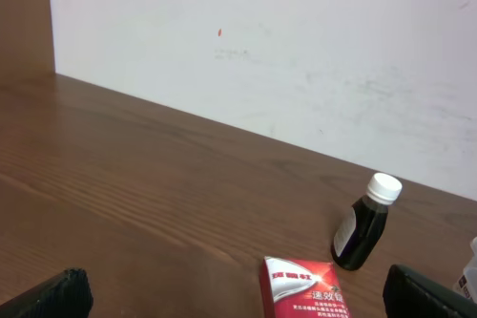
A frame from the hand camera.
The small red carton at (307, 313) or the white cap at (383, 186): which is farther from the fingertips of the gripper?

The white cap.

Is the dark bottle currently to the right of your hand? Reply YES or NO.

YES.

If someone slid the small red carton at (307, 313) over to the dark bottle, would it travel up or down in the frame?

Up.

